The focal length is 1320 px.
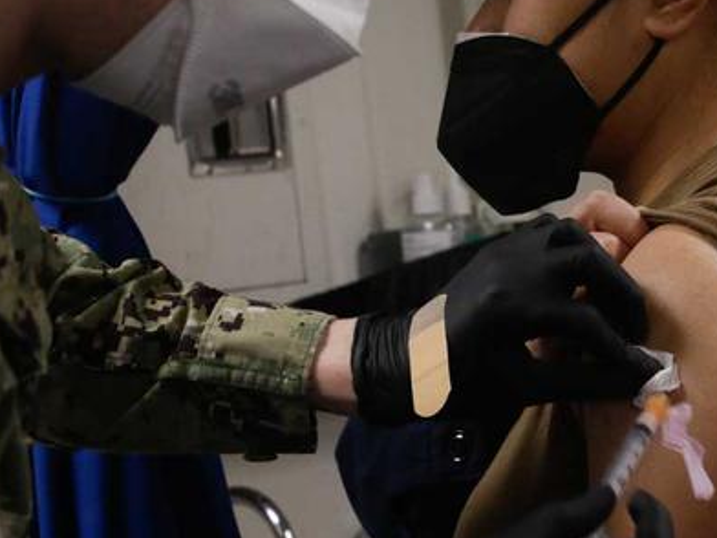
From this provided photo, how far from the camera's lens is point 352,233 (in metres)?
2.42

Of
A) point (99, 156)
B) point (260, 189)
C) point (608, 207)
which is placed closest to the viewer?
point (608, 207)

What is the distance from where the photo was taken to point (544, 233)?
3.28ft

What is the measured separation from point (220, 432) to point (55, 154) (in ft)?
1.13

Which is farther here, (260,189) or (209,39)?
(260,189)

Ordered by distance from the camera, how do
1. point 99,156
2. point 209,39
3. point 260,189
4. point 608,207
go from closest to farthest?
point 209,39, point 608,207, point 99,156, point 260,189

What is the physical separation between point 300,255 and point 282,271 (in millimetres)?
47

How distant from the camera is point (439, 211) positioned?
92.1 inches

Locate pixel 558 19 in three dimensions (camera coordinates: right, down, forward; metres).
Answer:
(0.19, -0.23, 1.22)

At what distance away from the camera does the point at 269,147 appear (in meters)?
2.33

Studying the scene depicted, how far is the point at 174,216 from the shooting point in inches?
89.0

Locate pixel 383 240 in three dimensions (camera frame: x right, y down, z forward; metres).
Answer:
(0.05, -0.05, 2.38)

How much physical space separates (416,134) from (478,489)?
140 cm

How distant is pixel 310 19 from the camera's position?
0.91 metres

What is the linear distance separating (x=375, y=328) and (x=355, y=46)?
252 mm

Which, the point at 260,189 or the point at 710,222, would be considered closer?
the point at 710,222

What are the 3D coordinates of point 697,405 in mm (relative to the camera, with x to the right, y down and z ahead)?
(247, 99, 939)

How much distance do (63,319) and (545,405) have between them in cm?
41

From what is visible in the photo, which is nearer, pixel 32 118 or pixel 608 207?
pixel 608 207

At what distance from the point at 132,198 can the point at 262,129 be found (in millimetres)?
256

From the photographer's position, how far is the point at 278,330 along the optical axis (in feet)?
3.67

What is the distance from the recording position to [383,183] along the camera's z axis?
2.45 meters

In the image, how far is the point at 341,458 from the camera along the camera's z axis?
4.80 feet
